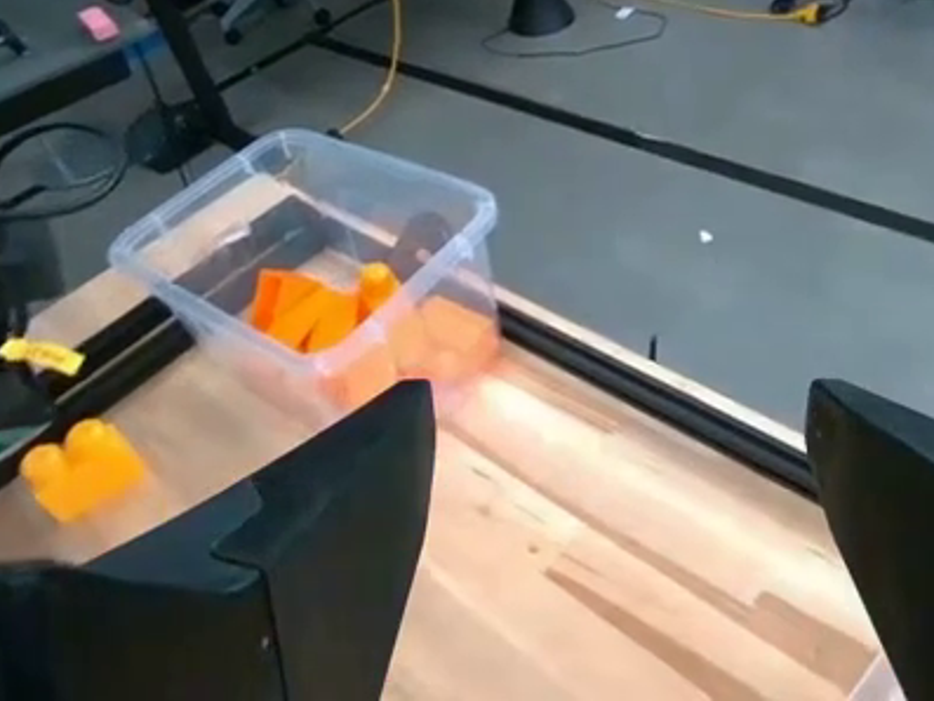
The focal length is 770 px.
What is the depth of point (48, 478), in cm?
55.8
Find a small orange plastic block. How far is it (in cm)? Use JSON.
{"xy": [81, 473], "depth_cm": 56.6}
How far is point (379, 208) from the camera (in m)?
0.645
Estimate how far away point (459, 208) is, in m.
0.577
